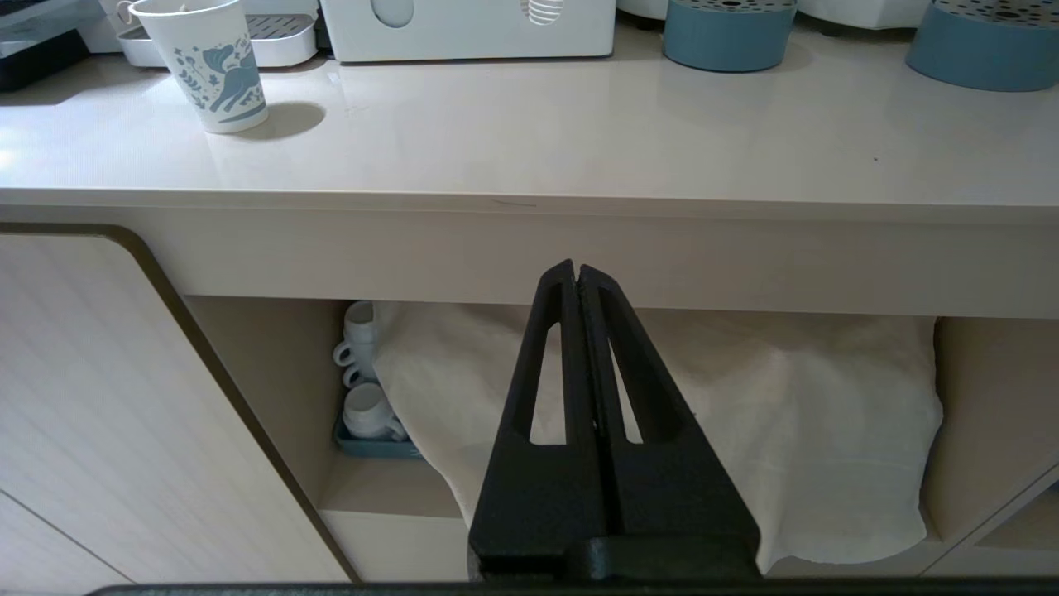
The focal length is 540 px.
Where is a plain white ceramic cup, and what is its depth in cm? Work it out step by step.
Pixel: (369, 419)
Opposite edges: (352, 387), (381, 438)
Size in the image = √((381 - 352)² + (438 - 387)²) = 59 px
Actual size ≈ 8.0 cm
Distance = focal length × actual size / size in the image = 540 × 8.0 / 59 = 73.2 cm
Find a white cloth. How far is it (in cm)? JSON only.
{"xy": [807, 386], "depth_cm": 61.1}
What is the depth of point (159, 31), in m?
0.369
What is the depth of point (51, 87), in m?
0.511
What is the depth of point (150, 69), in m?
0.540
